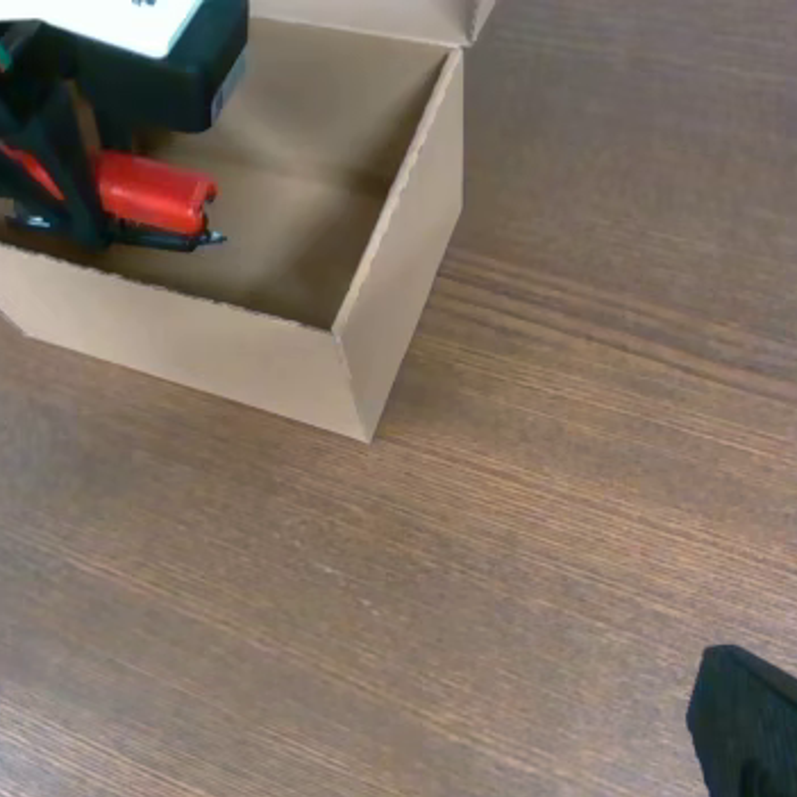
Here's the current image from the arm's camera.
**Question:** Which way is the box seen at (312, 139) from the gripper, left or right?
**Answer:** left

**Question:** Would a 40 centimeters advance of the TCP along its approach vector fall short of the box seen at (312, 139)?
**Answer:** Nope

